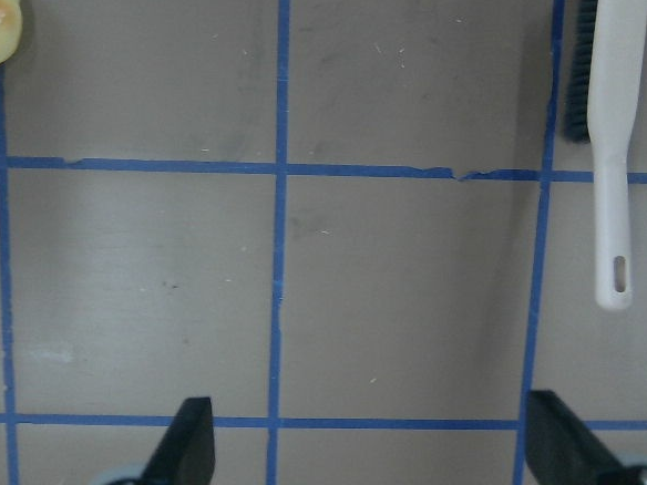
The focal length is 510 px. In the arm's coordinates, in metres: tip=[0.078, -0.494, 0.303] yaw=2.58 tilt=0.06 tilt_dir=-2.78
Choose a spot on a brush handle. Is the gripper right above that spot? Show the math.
Brush handle: at (614, 258)
Where the gripper would land: (332, 265)
Gap right in the picture ≈ 0.214 m
Gap up in the picture ≈ 0.009 m
Picture right, in the arm's axes = (cos(yaw), sin(yaw)) = (cos(2.58), sin(2.58)) = (-0.846, 0.533)
Picture up, in the arm's axes = (-sin(yaw), cos(yaw)) = (-0.533, -0.846)
Move = gap right * picture right + gap up * picture up = 0.214 * (-0.846, 0.533) + 0.009 * (-0.533, -0.846) = (-0.186, 0.106) m
New position = tip + move = (0.078, -0.494) + (-0.186, 0.106) = (-0.108, -0.388) m
Distance to move = sqrt((-0.186)^2 + 0.106^2) = 0.214 m
Lined up (within 0.02 m)? 0.214 >= 0.02, so no
